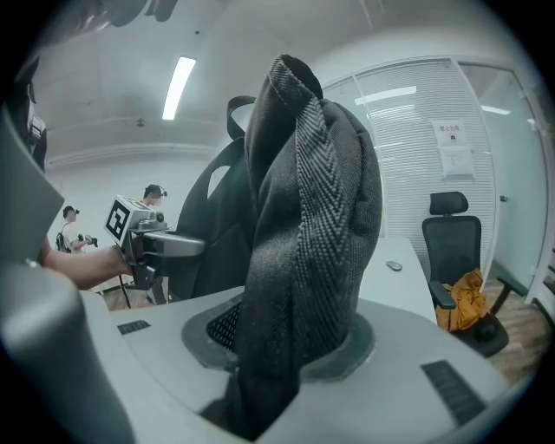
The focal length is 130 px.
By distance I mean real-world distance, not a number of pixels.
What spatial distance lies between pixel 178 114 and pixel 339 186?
12.184ft

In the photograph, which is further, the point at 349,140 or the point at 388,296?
the point at 388,296

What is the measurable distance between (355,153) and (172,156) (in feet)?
12.61

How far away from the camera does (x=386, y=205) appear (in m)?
0.94

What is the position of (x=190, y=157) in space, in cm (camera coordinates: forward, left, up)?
(272.5, 218.7, 157.3)

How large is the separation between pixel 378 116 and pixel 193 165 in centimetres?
359.9

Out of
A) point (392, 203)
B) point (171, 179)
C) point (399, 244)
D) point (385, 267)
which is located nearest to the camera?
point (385, 267)

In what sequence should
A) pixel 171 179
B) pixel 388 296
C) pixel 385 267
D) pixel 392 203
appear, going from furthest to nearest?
pixel 171 179 > pixel 392 203 > pixel 385 267 > pixel 388 296

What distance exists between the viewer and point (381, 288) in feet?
1.40

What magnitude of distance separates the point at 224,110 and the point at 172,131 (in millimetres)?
1376

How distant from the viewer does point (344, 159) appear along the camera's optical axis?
0.204 ft

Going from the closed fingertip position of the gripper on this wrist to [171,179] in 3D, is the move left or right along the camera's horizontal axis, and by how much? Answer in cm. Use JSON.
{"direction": "left", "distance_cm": 248.4}

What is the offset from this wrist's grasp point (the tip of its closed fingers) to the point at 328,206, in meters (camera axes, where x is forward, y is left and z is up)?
(-0.053, -0.028, 0.059)

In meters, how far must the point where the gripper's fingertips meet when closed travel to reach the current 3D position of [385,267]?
0.77

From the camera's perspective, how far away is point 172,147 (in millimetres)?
2423

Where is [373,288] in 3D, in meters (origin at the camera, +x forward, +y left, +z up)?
(0.444, -0.401, -0.287)

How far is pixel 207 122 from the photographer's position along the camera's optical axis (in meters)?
2.41

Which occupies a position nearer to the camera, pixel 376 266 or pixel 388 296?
pixel 388 296

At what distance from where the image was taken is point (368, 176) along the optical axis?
6.6cm

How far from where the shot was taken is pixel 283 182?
0.07 meters

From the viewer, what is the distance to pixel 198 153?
2.83 meters

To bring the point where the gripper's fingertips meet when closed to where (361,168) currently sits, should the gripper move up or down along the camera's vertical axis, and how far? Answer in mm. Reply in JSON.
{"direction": "up", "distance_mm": 83}

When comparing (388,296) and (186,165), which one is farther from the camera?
(186,165)

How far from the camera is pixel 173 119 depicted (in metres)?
2.00

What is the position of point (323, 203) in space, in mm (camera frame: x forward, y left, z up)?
(54, -20, 7)

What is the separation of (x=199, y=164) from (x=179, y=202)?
106.5 cm

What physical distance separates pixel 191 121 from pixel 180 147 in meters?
0.68
